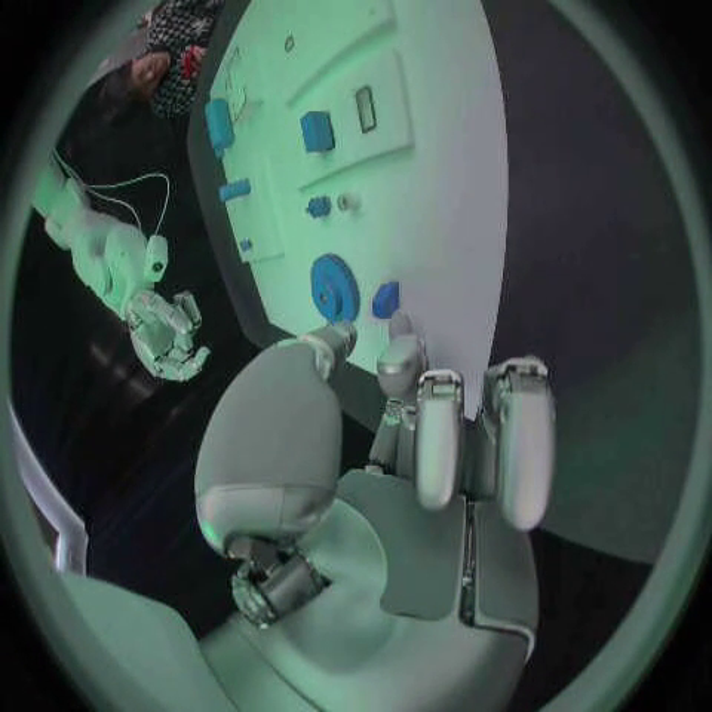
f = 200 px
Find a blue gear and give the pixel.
[333, 287]

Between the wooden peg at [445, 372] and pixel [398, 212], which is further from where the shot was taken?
no wooden peg in this image

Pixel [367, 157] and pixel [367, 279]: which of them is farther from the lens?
pixel [367, 279]

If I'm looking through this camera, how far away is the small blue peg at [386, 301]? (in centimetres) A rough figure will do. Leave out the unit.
15

